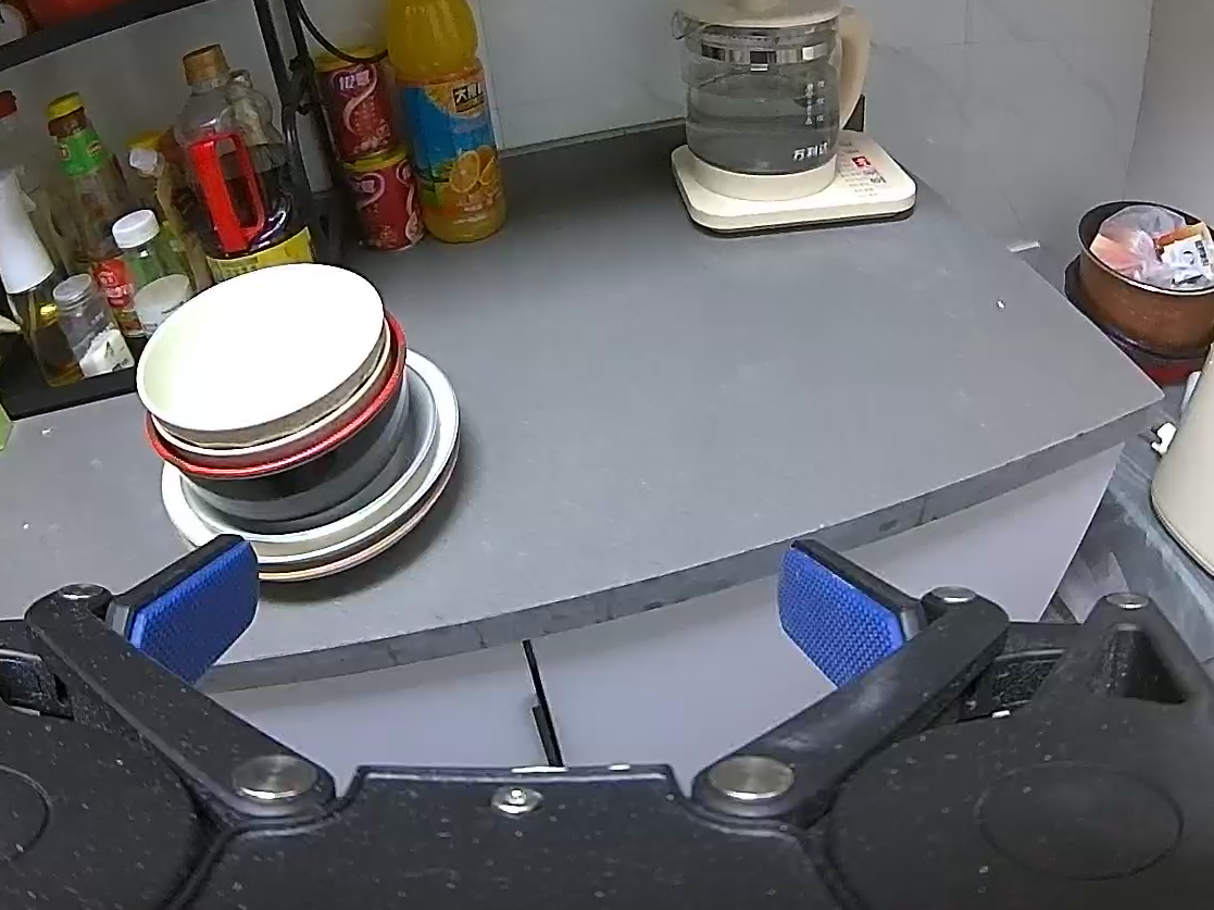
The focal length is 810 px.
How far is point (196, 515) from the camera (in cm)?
47.2
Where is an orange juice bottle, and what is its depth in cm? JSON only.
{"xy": [428, 35], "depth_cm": 63.4}
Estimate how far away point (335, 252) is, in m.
0.66
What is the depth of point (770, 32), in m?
0.59
